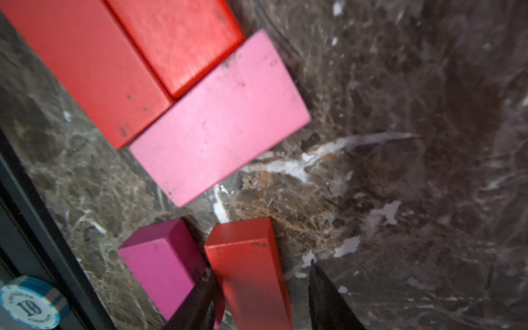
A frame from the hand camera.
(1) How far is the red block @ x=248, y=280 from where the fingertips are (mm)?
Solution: 11 millimetres
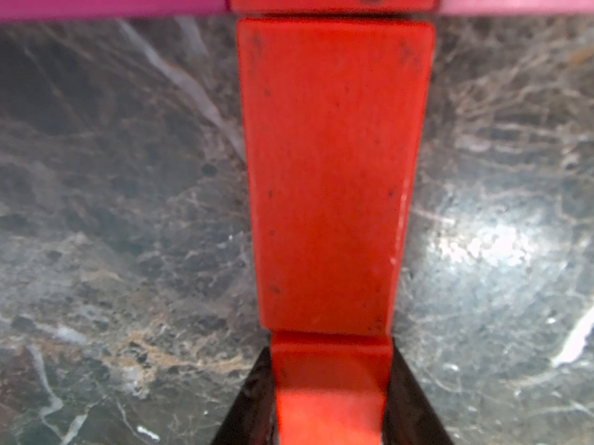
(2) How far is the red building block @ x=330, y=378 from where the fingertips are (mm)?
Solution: 18 millimetres
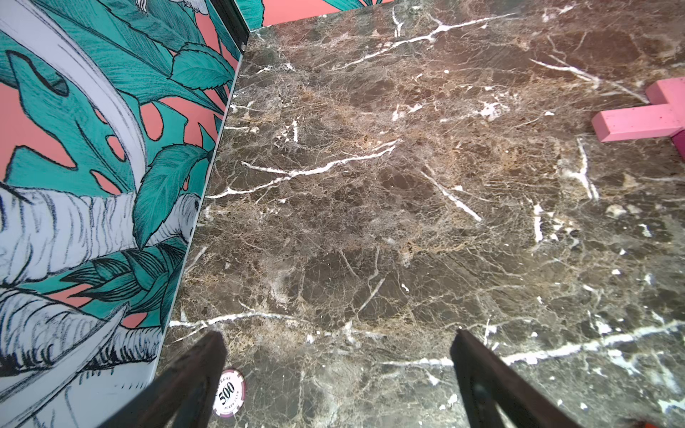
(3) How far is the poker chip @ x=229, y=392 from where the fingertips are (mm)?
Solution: 236 millimetres
